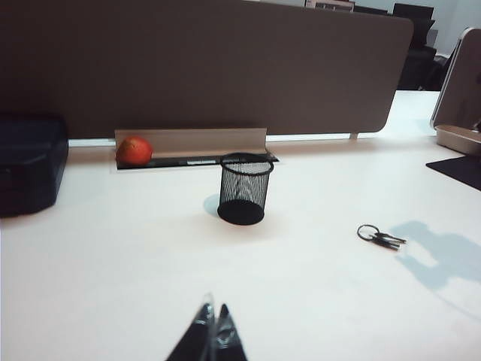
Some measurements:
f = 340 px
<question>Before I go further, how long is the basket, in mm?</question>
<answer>about 124 millimeters</answer>
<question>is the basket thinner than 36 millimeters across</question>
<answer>no</answer>
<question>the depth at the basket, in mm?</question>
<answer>about 547 millimeters</answer>
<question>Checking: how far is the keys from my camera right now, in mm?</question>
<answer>about 572 millimeters</answer>
